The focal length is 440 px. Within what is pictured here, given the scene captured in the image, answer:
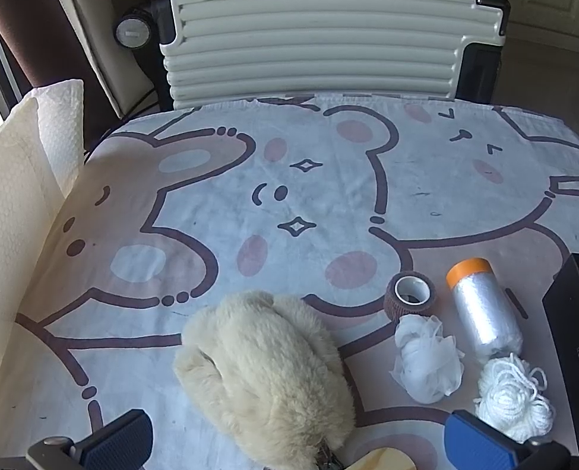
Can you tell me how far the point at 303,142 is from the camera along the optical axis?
555 mm

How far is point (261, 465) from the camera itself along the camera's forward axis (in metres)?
0.27

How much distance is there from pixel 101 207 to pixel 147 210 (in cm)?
6.8

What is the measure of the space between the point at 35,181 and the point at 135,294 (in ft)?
0.66

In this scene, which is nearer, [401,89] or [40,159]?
[40,159]

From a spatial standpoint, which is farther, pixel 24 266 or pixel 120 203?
pixel 120 203

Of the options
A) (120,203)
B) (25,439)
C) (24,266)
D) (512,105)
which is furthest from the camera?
(512,105)

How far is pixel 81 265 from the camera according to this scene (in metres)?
0.45

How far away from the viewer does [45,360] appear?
370 mm

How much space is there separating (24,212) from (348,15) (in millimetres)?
468

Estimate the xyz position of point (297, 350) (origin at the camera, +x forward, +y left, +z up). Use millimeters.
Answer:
(278, -5, -74)

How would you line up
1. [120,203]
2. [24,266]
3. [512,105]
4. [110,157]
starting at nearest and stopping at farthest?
[24,266] < [120,203] < [110,157] < [512,105]

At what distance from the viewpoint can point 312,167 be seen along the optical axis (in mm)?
519

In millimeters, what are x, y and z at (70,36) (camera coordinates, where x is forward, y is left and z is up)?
(503, 290, 280)

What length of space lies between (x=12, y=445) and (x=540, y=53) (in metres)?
1.65

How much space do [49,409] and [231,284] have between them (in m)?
0.21

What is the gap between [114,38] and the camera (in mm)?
546

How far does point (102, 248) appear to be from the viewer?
45.8 cm

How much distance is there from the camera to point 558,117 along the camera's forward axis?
952 mm

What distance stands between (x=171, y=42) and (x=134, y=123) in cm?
14.0

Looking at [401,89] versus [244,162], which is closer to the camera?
[244,162]

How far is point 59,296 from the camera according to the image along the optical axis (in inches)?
16.65

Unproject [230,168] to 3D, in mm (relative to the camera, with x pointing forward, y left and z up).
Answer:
(529, 71, 81)
